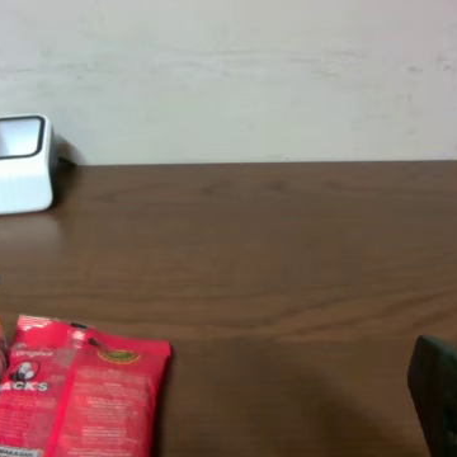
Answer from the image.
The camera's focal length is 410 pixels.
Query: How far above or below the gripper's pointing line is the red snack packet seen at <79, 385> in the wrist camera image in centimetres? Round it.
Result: down by 11 cm
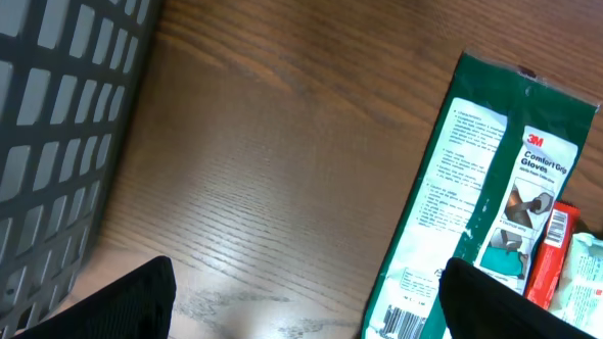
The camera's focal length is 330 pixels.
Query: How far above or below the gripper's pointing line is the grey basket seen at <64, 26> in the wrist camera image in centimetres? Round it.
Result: up by 6 cm
